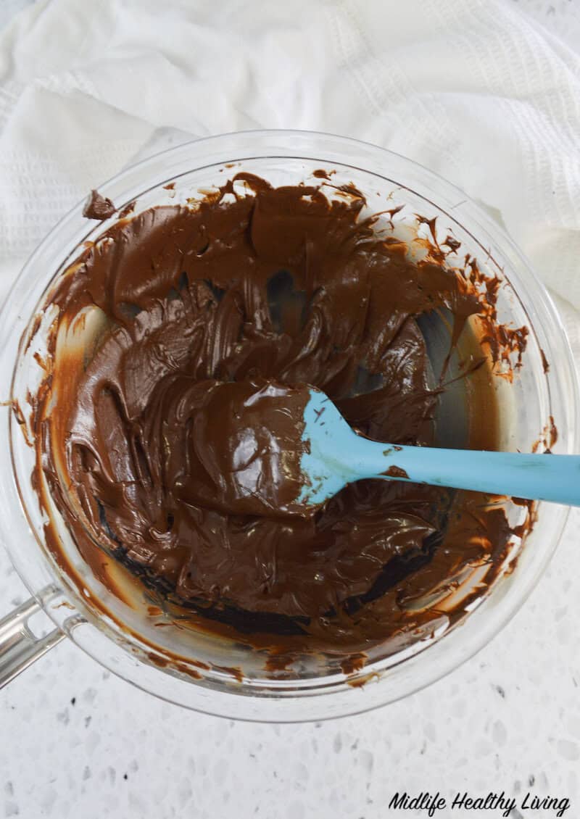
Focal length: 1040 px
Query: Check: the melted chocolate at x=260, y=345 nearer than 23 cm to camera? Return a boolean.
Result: false
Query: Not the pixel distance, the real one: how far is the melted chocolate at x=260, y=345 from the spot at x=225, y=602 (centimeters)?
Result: approx 8.7 cm
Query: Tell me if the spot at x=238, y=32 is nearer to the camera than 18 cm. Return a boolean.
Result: false
